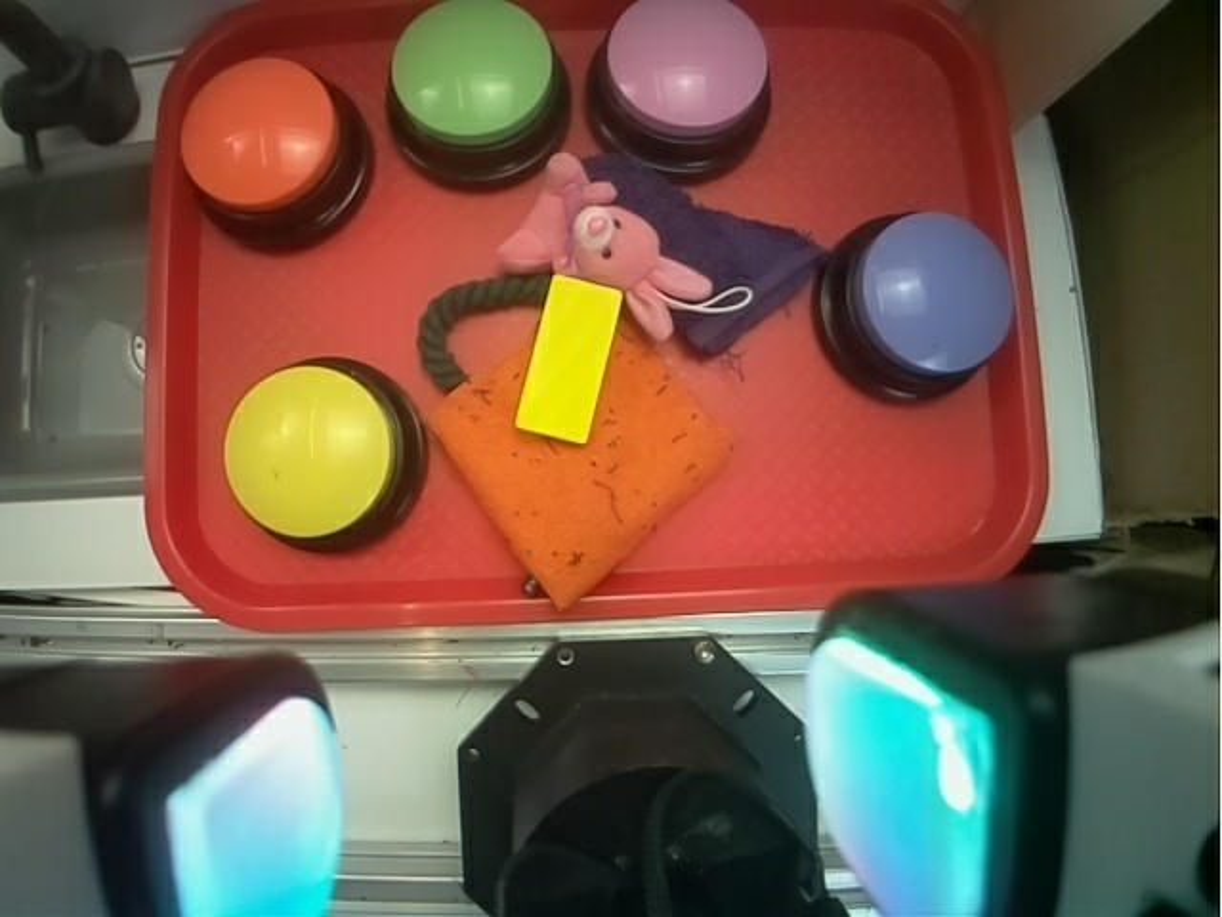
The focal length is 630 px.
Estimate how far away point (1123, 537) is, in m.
0.29
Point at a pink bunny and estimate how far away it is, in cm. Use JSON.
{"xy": [594, 237], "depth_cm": 24.9}
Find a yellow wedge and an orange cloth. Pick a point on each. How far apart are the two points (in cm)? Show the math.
Yellow wedge: at (571, 360), depth ≈ 25.7 cm
Orange cloth: at (611, 478), depth ≈ 26.3 cm
Offset in the image plane ≈ 5.1 cm
Depth offset = 26.3 − 25.7 = 0.6 cm
Total distance = √(offset in the image plane² + depth offset²) = √(5.1² + 0.6²) = 5.1 cm
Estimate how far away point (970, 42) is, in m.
0.29
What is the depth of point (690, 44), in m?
0.27
